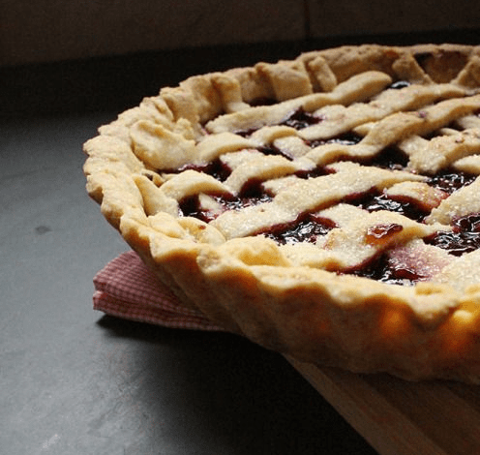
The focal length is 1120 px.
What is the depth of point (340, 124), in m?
0.726
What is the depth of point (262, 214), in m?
0.595
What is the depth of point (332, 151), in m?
0.677
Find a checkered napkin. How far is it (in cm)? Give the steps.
Location: (142, 296)
Endpoints: (97, 274), (223, 330)
Apparent span = sqrt((223 - 97)^2 + (330 - 274)^2) = 138 px
Actual span ≈ 7.5 cm
Depth = focal length * actual span / apparent span = 1120 * 7.5 / 138 = 60.9 cm
